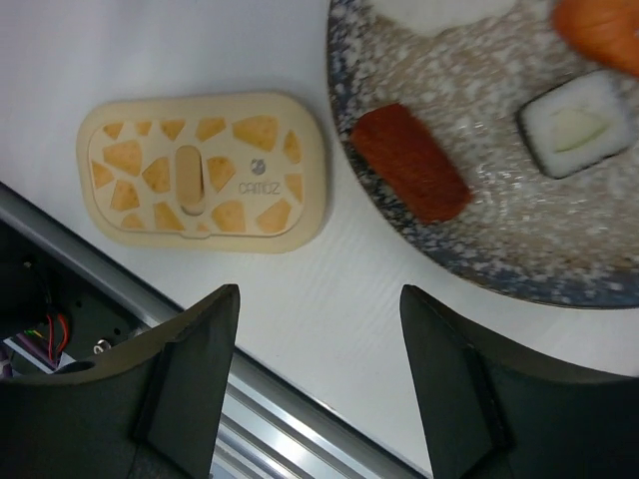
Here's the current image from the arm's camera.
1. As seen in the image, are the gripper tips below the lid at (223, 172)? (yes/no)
yes
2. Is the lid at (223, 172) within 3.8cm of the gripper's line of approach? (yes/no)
no
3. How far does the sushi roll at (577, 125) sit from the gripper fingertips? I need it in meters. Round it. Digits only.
0.15
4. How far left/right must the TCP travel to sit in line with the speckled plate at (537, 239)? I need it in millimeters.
right: 122
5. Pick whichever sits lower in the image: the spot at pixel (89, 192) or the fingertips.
the fingertips
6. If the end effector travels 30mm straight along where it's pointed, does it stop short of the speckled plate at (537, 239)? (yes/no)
yes
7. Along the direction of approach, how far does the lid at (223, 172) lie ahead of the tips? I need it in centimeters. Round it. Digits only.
12
